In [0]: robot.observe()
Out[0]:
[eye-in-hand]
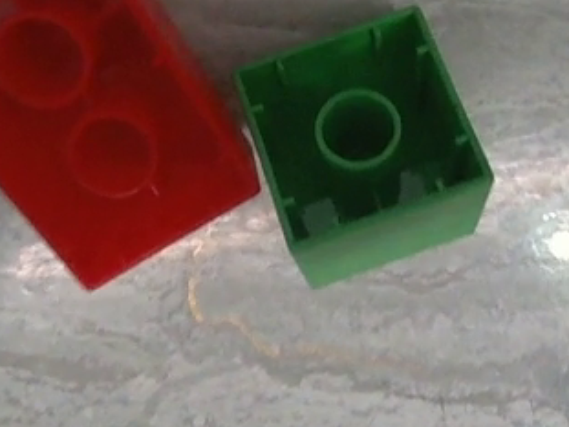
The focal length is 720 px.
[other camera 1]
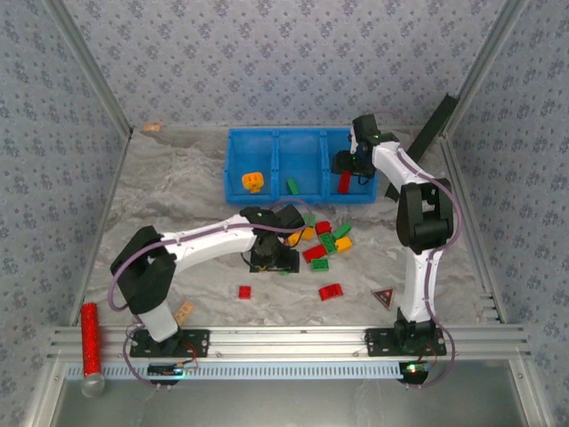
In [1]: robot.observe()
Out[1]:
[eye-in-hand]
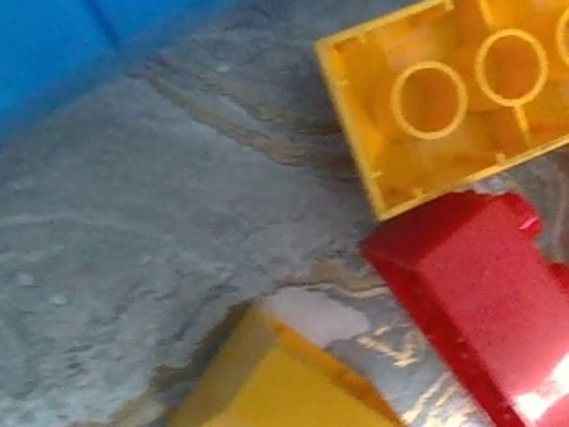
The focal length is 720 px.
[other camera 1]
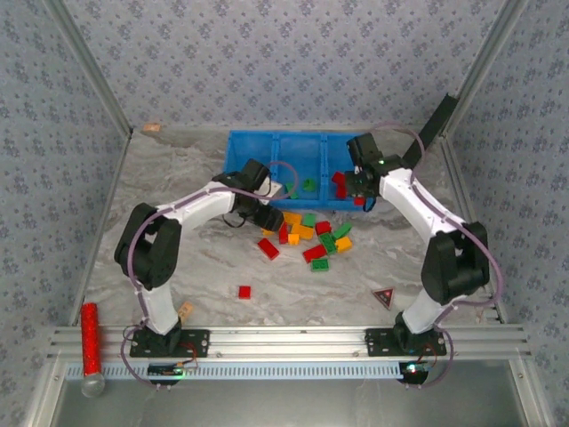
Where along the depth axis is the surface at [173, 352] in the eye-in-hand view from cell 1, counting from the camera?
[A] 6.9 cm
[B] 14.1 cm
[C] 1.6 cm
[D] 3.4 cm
[B]
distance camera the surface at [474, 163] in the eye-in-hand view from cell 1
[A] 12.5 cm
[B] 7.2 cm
[A]
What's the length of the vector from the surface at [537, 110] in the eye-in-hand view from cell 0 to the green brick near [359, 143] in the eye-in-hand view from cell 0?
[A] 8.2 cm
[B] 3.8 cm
[B]
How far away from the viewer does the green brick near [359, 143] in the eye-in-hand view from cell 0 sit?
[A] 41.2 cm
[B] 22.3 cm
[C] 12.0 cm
[C]
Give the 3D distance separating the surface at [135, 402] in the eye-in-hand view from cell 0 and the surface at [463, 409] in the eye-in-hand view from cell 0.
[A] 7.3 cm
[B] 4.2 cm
[A]
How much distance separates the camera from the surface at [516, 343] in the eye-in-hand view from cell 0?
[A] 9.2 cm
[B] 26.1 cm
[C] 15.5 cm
[C]
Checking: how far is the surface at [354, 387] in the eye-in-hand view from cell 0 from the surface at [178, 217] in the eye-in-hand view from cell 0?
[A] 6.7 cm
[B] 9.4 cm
[A]
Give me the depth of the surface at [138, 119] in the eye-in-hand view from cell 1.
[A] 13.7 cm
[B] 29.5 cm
[A]
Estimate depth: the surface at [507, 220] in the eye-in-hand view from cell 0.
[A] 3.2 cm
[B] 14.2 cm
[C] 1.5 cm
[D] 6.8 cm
[B]
